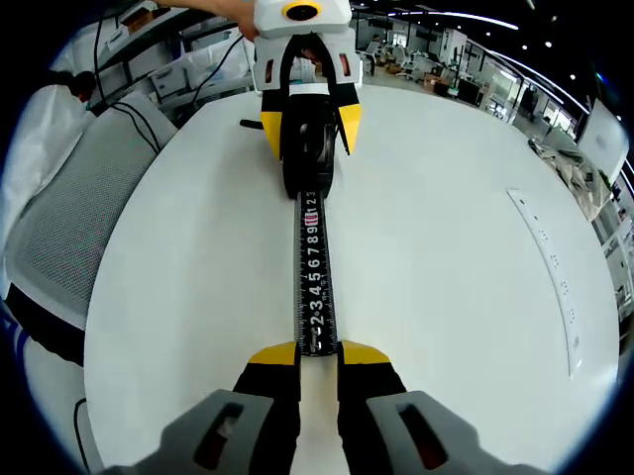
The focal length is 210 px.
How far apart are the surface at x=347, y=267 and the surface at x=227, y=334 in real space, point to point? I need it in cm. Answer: roughly 10.2 cm
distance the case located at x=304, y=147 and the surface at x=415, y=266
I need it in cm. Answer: Estimated: 12.9 cm.
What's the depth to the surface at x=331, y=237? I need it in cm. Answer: The depth is 17.2 cm.
